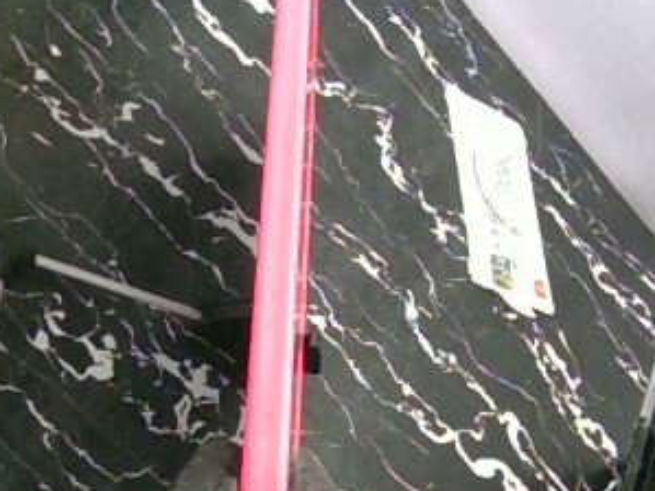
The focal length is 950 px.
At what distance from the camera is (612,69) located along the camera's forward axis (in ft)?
2.759

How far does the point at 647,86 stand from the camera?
837 millimetres

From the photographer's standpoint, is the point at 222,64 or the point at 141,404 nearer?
the point at 141,404

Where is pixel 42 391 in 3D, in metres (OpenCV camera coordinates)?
(-0.122, 0.062, 0.395)

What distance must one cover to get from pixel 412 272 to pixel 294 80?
0.453m

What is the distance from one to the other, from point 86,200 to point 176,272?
2.23 inches

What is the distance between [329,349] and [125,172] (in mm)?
146

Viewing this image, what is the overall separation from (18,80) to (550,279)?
41.6 centimetres

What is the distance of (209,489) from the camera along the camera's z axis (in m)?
0.113

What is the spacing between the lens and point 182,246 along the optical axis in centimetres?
48.8

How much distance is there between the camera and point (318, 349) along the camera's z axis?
513 mm

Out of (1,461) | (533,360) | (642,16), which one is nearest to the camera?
(1,461)

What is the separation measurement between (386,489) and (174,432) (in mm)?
133

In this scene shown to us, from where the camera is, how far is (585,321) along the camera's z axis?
72.2cm

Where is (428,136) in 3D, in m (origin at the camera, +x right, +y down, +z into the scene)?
(0.071, -0.075, 0.692)

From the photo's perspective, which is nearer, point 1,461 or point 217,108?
point 1,461

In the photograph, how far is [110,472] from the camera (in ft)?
1.301

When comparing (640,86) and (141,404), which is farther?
(640,86)

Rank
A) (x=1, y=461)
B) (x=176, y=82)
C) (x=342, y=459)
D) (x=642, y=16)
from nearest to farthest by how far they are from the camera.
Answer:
1. (x=1, y=461)
2. (x=342, y=459)
3. (x=176, y=82)
4. (x=642, y=16)

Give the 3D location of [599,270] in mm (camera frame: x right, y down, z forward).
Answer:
(215, 22, 768)

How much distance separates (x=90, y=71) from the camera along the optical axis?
505 mm

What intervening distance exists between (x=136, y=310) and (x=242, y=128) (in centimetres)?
15.7

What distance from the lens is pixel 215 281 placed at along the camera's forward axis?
0.491 metres
